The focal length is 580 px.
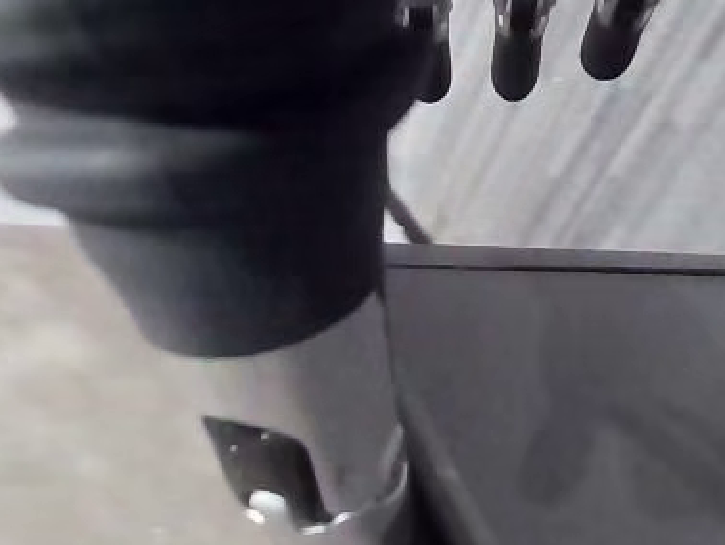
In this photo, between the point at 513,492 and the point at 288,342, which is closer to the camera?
the point at 288,342

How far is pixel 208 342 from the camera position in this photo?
68mm

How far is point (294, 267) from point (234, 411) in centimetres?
2.3

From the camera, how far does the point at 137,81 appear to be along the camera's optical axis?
51 mm

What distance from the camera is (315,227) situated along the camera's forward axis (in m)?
0.06

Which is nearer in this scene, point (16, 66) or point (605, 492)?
point (16, 66)

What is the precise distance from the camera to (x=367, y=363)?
0.258 ft

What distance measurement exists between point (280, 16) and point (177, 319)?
36mm

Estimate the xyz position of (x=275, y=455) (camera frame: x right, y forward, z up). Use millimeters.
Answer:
(-11, 79, -24)

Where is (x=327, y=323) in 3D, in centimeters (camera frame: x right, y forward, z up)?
(-0.4, 7.0, -0.6)

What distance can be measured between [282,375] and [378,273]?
0.059ft

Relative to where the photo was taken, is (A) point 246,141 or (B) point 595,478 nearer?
(A) point 246,141

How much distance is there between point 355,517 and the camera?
8.7 centimetres

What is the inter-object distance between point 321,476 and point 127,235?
0.04 m

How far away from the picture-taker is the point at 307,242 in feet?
0.20

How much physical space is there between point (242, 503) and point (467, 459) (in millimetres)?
51

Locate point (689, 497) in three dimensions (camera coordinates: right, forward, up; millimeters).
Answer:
(76, 130, -53)

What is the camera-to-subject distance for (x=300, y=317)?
67 millimetres

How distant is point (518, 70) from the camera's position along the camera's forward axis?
17.2 cm

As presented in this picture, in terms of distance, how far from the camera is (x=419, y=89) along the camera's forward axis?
0.211 feet
